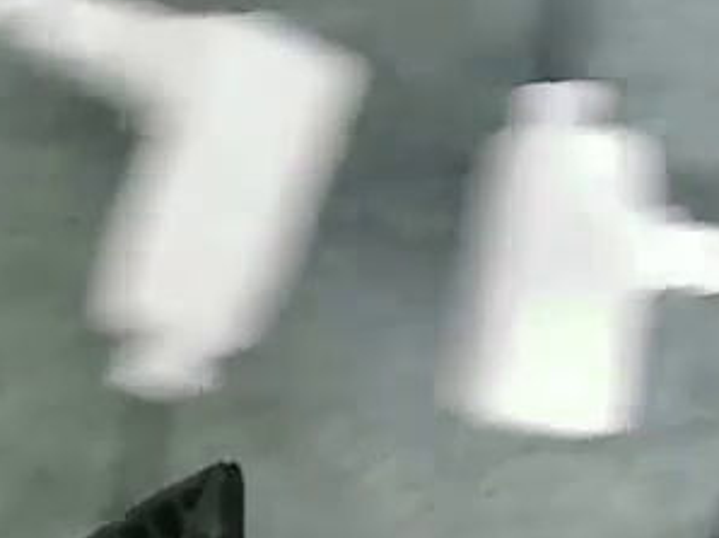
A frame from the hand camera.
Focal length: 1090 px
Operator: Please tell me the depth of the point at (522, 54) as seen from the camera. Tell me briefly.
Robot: 7.9in.
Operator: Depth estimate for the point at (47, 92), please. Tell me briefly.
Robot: The point at (47, 92) sits about 7.1in away.
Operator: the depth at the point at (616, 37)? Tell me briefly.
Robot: I'd say 8.0in.
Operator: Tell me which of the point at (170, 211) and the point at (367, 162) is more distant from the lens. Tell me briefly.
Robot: My answer is the point at (367, 162).
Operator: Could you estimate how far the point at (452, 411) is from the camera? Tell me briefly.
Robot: The depth is 7.8in.
